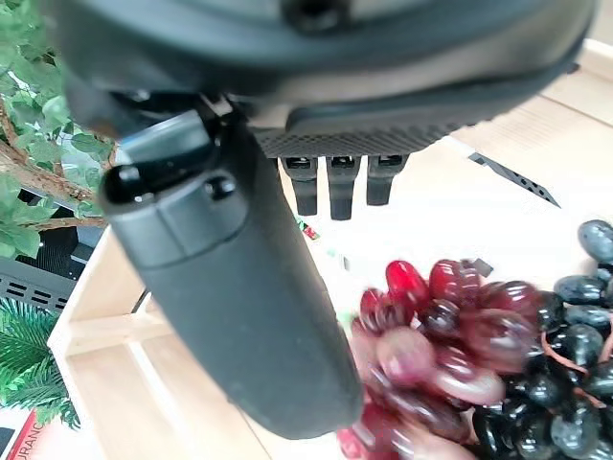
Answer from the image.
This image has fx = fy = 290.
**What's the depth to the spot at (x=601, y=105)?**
Approximately 155 mm.

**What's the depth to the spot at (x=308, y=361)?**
Approximately 71 mm.

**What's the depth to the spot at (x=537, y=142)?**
Approximately 174 mm.

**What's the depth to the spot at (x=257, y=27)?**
Approximately 39 mm.

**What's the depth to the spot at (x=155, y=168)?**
Approximately 54 mm.

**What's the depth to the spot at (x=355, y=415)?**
Approximately 90 mm.

